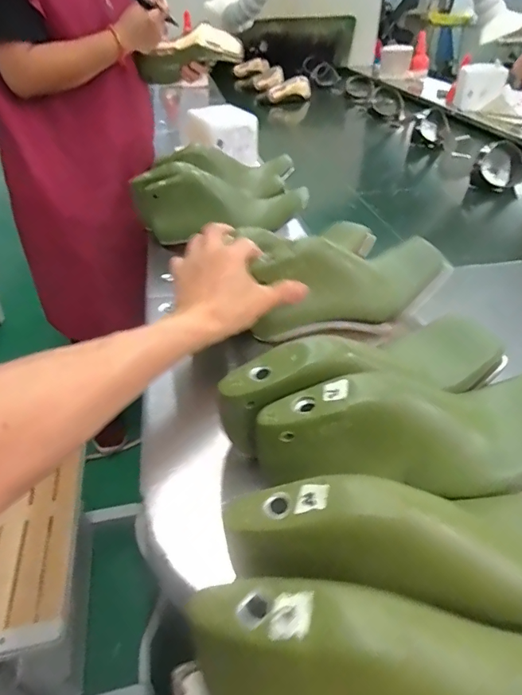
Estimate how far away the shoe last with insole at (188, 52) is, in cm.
99.3
